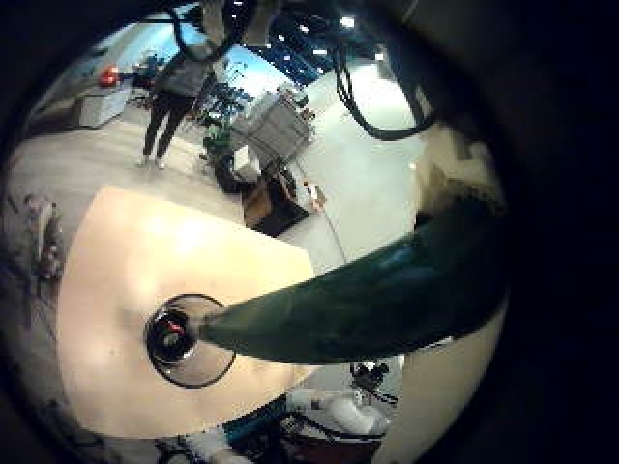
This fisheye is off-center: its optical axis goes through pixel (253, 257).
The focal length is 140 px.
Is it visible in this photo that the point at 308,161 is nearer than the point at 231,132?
No

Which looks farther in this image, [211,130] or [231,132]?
[231,132]

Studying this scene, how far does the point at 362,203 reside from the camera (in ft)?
3.769

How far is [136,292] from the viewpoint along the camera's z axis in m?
0.303

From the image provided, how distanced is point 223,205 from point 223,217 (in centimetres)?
20.3

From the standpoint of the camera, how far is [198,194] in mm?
1569

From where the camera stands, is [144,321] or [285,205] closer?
[144,321]

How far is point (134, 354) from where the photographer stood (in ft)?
0.775

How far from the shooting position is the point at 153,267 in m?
0.358

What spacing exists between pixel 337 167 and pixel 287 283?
5.263 feet

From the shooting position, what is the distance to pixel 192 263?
1.456ft

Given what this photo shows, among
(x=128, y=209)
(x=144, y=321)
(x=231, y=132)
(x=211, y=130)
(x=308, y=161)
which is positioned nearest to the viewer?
(x=144, y=321)

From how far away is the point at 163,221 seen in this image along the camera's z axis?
16.82 inches

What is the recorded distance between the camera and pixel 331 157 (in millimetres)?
1443

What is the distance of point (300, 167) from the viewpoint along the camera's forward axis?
181.9cm

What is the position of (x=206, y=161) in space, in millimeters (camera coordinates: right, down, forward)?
(-624, -1297, 1680)

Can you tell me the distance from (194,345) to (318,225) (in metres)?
1.617

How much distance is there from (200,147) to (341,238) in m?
2.510

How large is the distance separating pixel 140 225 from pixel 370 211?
1.658m

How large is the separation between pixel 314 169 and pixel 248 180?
89.6cm

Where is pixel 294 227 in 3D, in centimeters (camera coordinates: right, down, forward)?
(54.1, -38.1, 176.8)

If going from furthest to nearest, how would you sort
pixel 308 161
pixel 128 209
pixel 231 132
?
1. pixel 308 161
2. pixel 231 132
3. pixel 128 209

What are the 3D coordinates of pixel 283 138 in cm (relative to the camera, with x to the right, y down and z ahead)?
(43.7, -167.6, 164.2)
